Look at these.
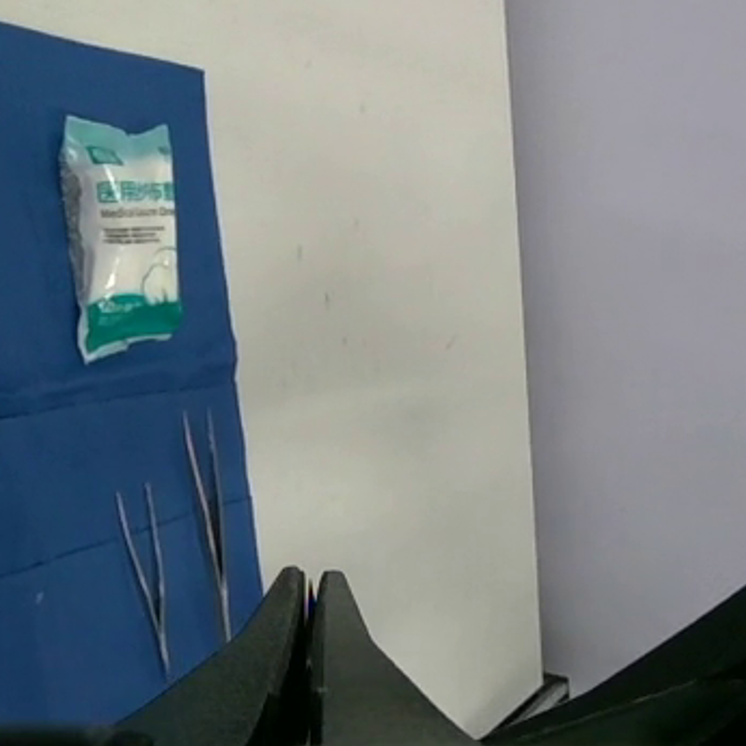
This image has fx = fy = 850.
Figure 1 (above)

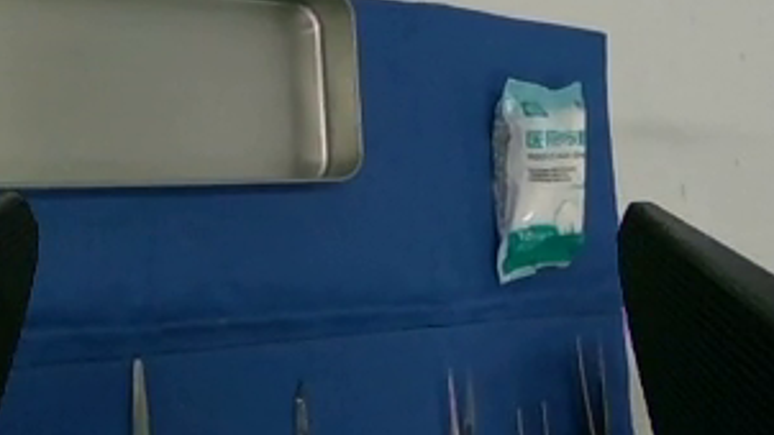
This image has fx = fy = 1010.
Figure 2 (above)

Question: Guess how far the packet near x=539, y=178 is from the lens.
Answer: Approximately 51.5 cm

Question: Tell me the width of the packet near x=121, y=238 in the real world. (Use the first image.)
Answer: Approximately 4.8 cm

